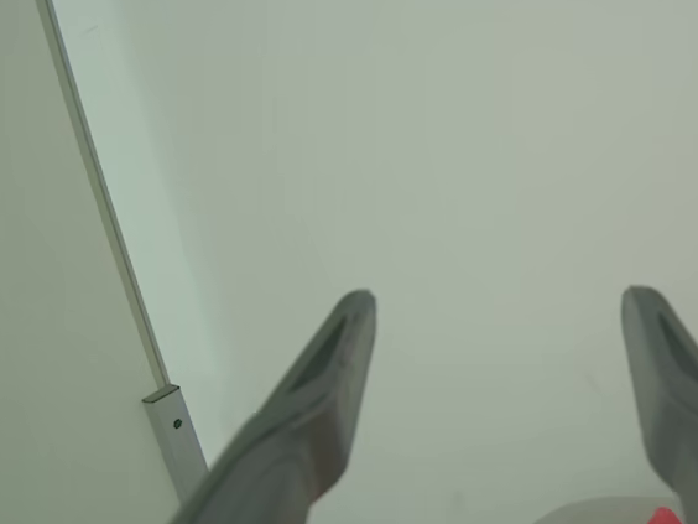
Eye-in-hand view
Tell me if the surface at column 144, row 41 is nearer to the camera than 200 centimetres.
yes
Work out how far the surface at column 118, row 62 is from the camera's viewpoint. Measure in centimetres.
80 centimetres
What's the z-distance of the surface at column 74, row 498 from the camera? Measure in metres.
0.73 metres
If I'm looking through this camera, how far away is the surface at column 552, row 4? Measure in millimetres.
507 millimetres
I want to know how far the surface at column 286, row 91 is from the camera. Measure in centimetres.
70 centimetres
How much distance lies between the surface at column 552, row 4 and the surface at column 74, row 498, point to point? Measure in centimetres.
73 centimetres
